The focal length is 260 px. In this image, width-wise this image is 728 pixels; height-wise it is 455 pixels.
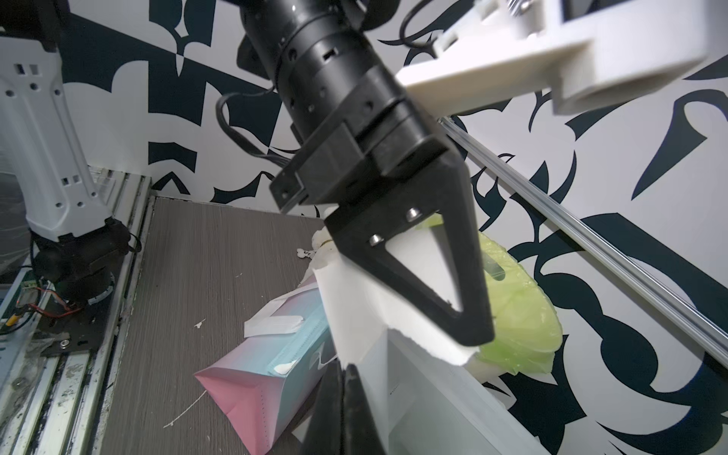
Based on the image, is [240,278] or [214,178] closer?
[240,278]

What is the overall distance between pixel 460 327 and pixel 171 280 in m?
0.541

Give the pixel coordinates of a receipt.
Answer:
(355, 307)

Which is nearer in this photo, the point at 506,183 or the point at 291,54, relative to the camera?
the point at 291,54

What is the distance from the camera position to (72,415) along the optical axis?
1.037 ft

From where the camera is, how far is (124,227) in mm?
369

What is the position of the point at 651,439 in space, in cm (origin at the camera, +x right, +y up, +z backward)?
(49.7, -32.1, -42.1)

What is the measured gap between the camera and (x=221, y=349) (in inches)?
17.34

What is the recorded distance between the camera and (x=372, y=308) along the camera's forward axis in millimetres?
132

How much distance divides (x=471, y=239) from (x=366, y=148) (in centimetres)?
5.5

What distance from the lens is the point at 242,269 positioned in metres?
0.568

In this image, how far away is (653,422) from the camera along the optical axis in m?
0.419

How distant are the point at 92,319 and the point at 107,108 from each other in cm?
39.6

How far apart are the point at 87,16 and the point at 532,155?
90.0cm

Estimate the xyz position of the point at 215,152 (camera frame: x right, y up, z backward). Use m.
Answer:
(-0.344, 0.184, -0.649)

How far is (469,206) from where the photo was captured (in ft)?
0.335

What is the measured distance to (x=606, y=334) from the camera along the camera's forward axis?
47.3 centimetres

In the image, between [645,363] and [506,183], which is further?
[506,183]
